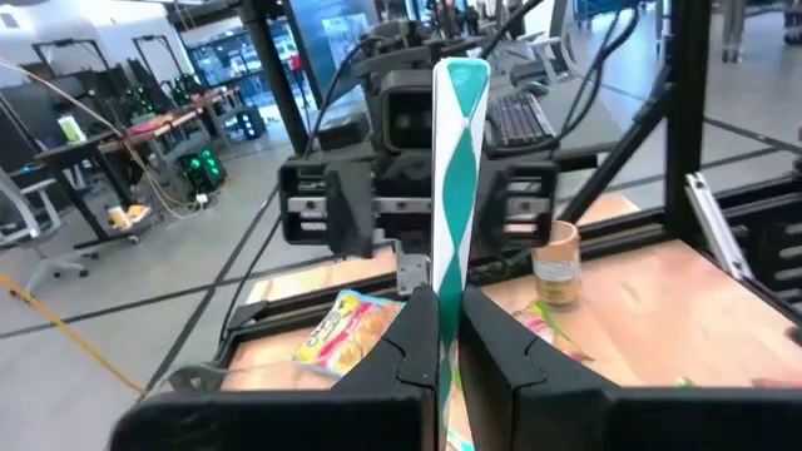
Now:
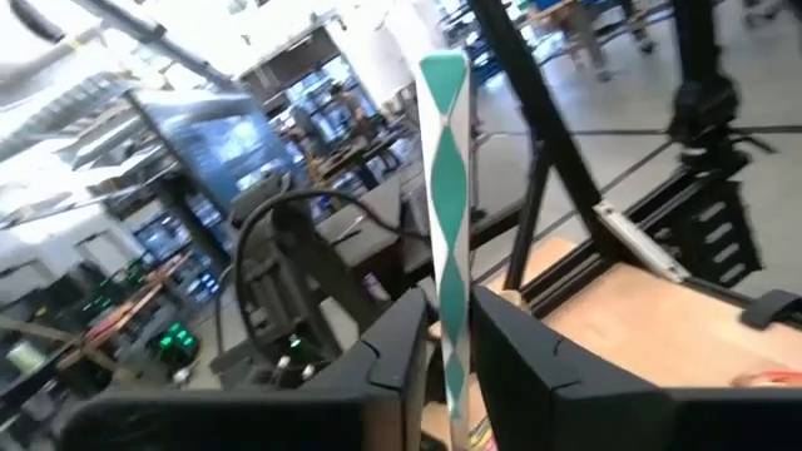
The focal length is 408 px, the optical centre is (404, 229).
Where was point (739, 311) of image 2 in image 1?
[792, 326]
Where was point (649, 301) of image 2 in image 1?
[698, 285]
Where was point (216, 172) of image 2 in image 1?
[306, 1]
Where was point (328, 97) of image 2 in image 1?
out of view
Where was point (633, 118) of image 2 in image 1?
[736, 112]
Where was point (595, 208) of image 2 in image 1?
[688, 177]
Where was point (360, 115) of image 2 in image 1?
[450, 5]
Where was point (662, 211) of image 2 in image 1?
[752, 206]
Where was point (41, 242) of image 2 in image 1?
[102, 25]
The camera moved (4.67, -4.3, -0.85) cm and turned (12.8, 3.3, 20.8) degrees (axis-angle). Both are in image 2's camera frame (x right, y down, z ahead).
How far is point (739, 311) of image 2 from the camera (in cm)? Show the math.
Match in image 1: (792, 326)
Lens distortion: small
Without the rotation = (792, 326) rotated by (-12.8, -3.3, -20.8) degrees = (788, 275)
Disparity in x = 788 - 739 = 49 px
Pixels from centre = 788 - 404 = 384 px
Depth = (focal length * move right - pixels from centre * move ahead) / disparity = (408 * 4.67 - 384 * (-0.85)) / 49 = (1905.36 - (-326.4)) / 49 = 2231.76 / 49 = 45.5 cm
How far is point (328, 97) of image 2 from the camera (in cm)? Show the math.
Match in image 1: out of view, so can't triangulate
Depth by eye ~ 451.5 cm
